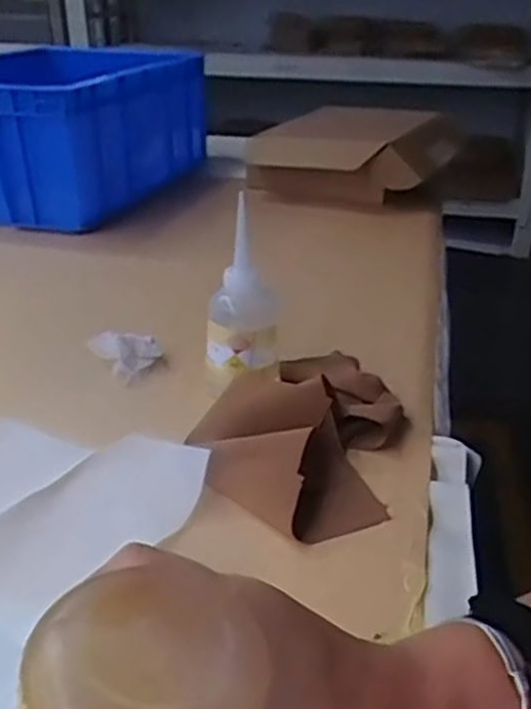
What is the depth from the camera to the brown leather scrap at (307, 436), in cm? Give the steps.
Edges: (189, 433), (402, 433)
Actual span across the view ≈ 17.0 cm
Span in pixels = 402 - 189 = 213 px
Focal length ≈ 720 px
Depth = focal length * actual span / span in pixels = 720 * 17.0 / 213 = 57.5 cm
